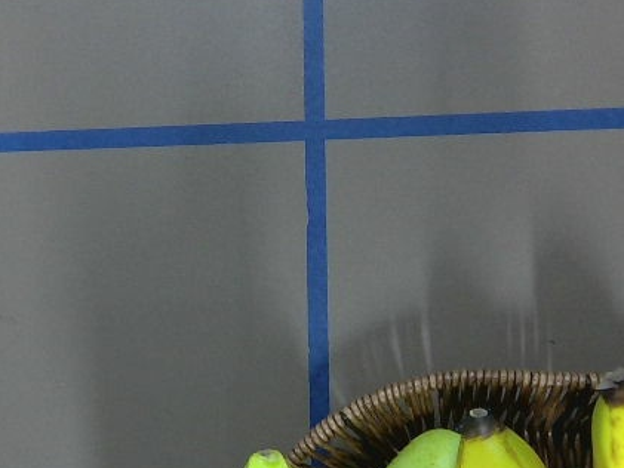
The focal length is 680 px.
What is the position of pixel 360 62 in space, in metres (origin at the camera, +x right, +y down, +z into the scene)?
(0.024, -0.084, 0.338)

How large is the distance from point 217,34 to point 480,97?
13.3 centimetres

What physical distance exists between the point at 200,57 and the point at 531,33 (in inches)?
6.35

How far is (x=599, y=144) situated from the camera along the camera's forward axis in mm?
333

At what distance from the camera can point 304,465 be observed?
302 mm

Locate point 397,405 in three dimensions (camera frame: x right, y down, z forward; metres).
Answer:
(0.038, 0.075, 0.302)

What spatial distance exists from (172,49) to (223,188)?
0.245ft

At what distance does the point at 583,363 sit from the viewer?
13.09 inches

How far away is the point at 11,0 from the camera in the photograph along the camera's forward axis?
34.5 cm

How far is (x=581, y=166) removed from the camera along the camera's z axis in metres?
0.333

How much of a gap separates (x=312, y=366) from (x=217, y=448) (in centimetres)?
6.3

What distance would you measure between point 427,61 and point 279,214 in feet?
0.340

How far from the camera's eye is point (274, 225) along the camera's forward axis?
33.9cm

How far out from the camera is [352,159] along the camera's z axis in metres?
0.338

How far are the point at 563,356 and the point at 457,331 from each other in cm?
5.1

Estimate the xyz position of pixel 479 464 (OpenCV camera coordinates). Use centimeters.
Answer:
(5.8, 8.0, 23.8)

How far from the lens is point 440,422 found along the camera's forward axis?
317 mm

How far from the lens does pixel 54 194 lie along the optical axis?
1.129 feet
